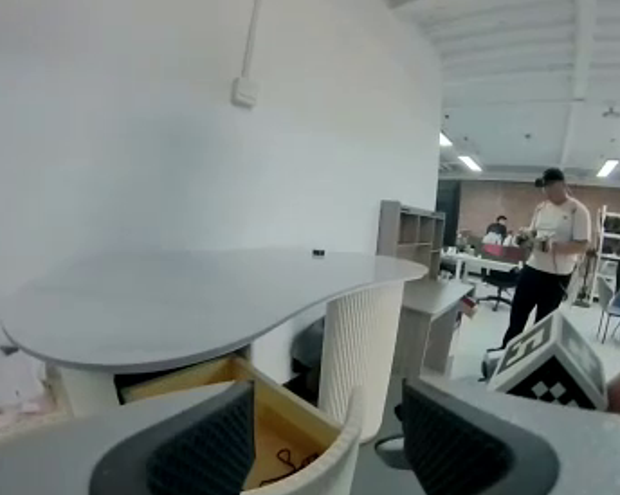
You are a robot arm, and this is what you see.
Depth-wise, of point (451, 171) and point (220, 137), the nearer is point (220, 137).
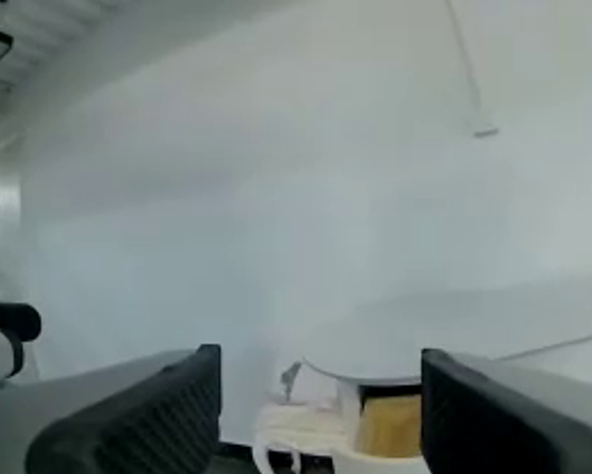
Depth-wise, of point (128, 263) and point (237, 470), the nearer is point (237, 470).
